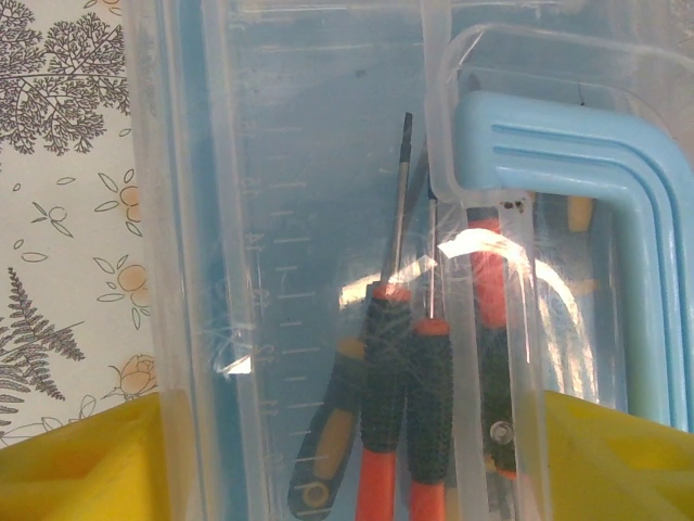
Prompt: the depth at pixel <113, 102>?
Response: 0.188 m or so.

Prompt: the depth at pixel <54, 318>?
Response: 0.185 m or so.

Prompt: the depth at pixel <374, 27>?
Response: 0.212 m or so.

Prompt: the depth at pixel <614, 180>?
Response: 0.095 m or so.

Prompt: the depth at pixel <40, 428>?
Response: 0.184 m or so.

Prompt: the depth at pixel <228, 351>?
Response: 0.191 m or so.

